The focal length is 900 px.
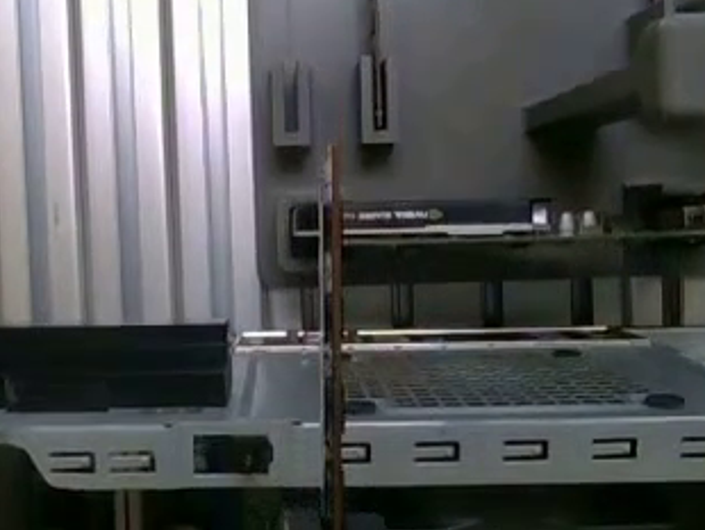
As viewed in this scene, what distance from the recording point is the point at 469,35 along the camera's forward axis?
0.386 meters

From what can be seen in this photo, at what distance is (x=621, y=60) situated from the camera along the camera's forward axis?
0.393 metres

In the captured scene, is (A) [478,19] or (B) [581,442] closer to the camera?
(B) [581,442]

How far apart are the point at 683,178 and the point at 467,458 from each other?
223 mm

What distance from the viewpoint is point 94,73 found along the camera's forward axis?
38.0cm

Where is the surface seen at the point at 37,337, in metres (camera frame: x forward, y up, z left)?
(0.249, -0.021, 0.090)

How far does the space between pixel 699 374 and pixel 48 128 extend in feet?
0.891

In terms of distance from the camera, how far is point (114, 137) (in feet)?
1.254

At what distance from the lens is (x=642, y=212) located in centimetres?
38.3

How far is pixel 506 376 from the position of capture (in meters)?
0.284

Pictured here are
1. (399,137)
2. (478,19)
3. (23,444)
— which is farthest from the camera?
(478,19)

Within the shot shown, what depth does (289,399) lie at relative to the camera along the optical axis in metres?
0.253

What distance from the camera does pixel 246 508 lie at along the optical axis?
0.379m

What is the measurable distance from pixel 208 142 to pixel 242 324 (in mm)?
80

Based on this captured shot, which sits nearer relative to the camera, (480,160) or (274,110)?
(274,110)

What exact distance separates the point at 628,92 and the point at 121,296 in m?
0.222

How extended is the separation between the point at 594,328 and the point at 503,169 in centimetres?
7.8

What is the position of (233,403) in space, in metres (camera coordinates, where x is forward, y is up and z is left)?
(0.242, -0.038, 0.033)

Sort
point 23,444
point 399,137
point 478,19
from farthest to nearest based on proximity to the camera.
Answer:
point 478,19
point 399,137
point 23,444

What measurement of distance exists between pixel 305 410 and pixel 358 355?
0.085 m

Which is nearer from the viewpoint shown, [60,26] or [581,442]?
[581,442]

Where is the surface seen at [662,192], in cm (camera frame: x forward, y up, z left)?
(36.5, 2.9, -12.1)

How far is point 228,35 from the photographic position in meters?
0.384
